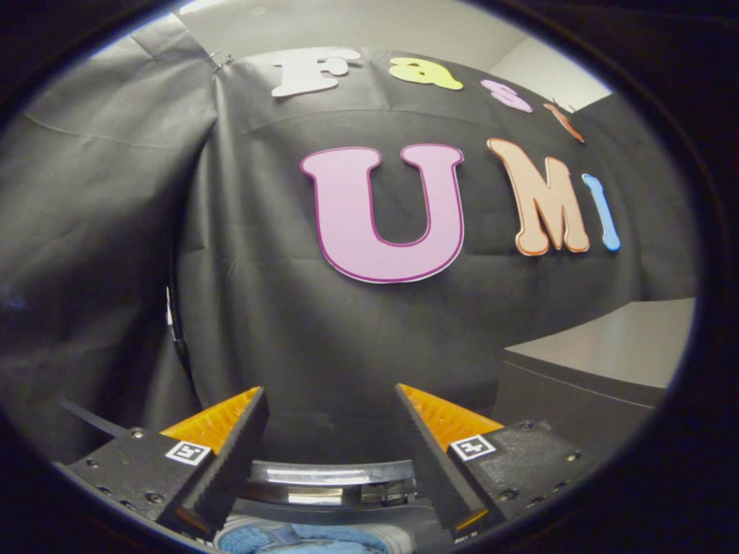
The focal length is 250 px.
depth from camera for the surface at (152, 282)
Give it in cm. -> 28.4 cm
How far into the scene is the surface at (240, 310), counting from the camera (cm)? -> 32.8 cm
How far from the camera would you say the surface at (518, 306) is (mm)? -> 383 mm
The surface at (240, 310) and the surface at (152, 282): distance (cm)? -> 16.2 cm
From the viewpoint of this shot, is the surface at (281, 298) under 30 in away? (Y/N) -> Y
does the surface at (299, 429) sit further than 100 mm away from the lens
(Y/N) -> Y
